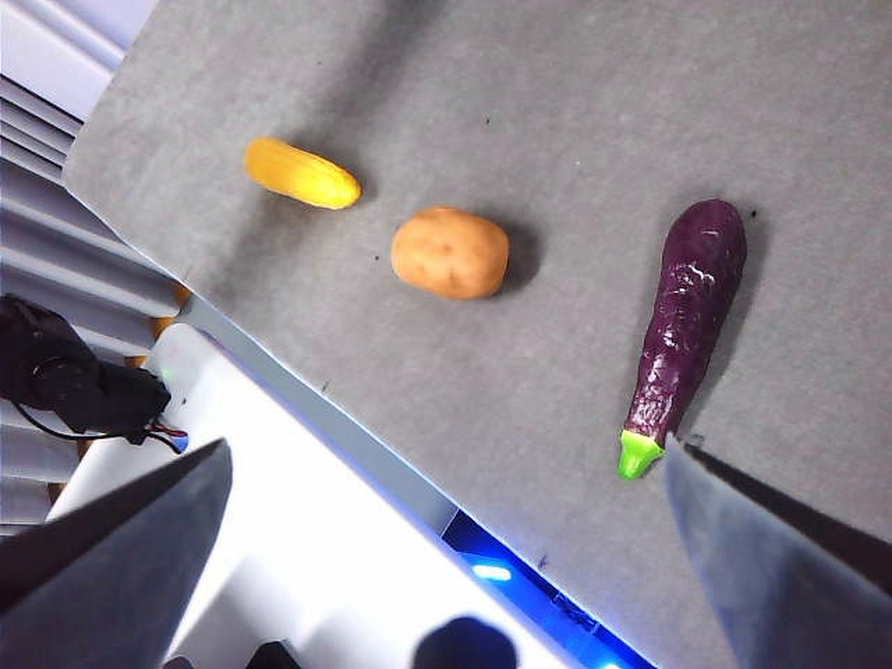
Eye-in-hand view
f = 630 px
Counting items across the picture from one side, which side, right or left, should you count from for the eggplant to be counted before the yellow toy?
right
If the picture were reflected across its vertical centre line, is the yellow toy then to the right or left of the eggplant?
right
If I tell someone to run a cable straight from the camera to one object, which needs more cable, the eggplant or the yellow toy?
the yellow toy
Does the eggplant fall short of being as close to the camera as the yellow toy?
no
